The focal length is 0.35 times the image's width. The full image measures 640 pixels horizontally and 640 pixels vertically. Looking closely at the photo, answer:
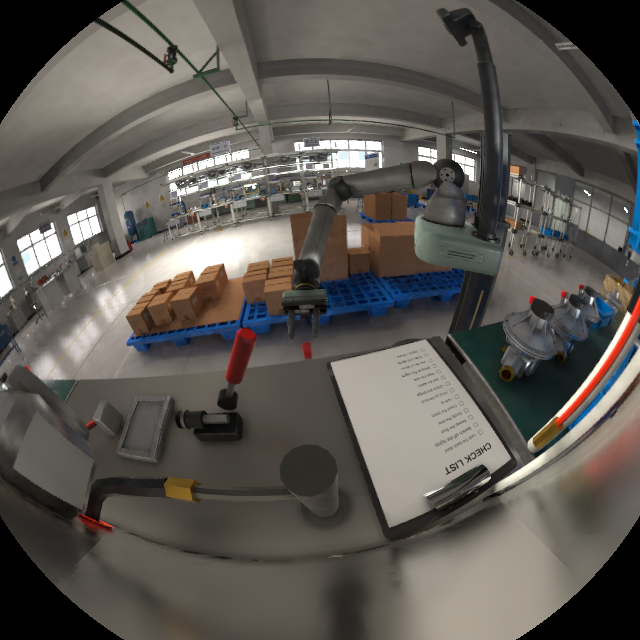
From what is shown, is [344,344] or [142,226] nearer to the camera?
[344,344]

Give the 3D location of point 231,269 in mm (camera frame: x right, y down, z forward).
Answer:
(-1225, -699, 2915)

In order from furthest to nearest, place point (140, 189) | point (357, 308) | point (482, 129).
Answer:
1. point (140, 189)
2. point (482, 129)
3. point (357, 308)

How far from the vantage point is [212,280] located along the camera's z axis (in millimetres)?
1809

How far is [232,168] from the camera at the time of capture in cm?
608.0

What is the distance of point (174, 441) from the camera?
28.5cm

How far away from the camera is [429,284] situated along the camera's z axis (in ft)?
6.367

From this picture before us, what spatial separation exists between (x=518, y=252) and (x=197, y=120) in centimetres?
874.8

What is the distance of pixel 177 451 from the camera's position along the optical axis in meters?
0.271

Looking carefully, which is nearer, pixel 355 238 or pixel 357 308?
pixel 357 308

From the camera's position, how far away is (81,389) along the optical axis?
35.2 centimetres

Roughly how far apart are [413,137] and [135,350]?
11182mm

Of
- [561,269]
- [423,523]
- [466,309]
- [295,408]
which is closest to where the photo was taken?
[423,523]

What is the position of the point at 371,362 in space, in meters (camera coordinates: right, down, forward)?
(0.096, 0.079, 0.407)

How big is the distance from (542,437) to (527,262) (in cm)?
455.9

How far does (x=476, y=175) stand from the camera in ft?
29.680

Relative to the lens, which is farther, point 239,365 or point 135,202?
point 135,202

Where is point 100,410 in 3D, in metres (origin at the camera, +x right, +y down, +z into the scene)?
(-0.413, 0.170, 0.256)

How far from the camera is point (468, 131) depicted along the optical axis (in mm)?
4113

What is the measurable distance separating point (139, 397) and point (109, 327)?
112.60 inches

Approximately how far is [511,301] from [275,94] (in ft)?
21.417

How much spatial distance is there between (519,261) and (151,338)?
17.054 feet

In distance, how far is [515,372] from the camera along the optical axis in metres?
0.295
